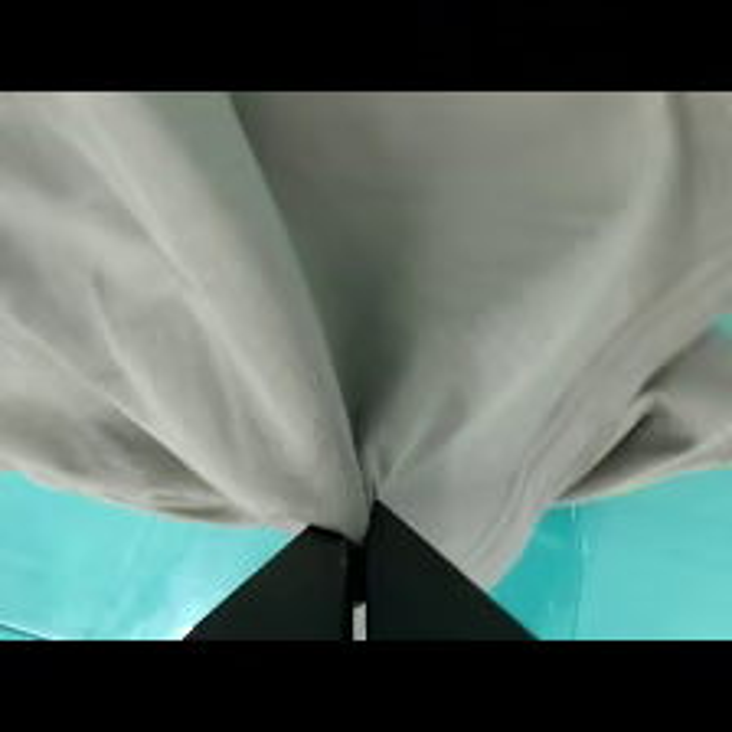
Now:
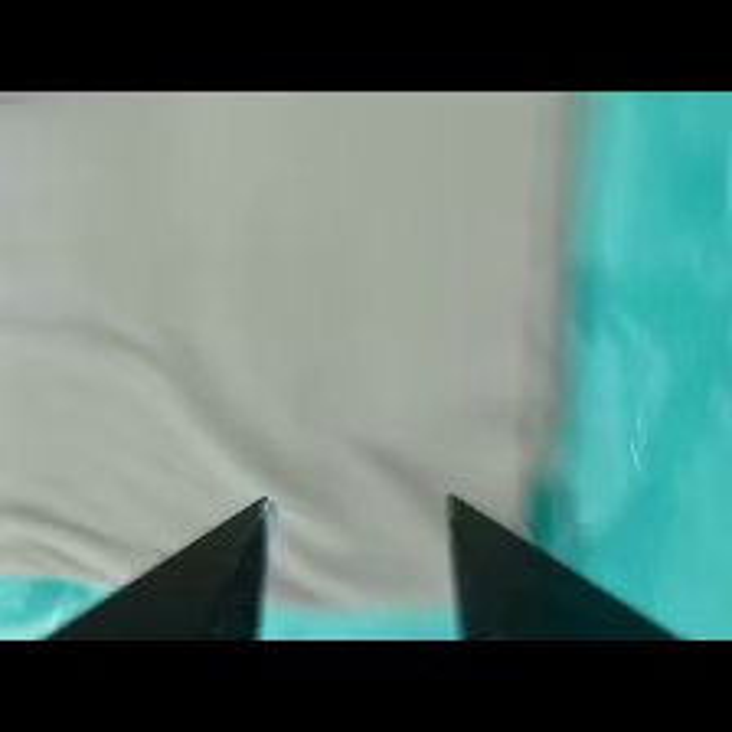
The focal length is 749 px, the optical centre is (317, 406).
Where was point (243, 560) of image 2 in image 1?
on the gripper
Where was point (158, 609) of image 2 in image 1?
on the gripper
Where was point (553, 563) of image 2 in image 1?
on the gripper
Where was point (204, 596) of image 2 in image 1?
on the gripper
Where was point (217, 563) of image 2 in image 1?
on the gripper
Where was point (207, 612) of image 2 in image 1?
on the gripper
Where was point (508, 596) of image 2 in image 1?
on the gripper
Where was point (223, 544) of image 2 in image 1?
on the gripper
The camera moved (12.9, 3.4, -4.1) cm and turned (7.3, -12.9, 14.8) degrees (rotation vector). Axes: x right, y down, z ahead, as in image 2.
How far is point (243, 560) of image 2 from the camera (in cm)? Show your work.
Same point in image 1: it moves with the camera, so can't triangulate
Depth by eye ≈ 13.5 cm
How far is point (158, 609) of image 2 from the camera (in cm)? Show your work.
Same point in image 1: it moves with the camera, so can't triangulate
Depth by eye ≈ 11.1 cm
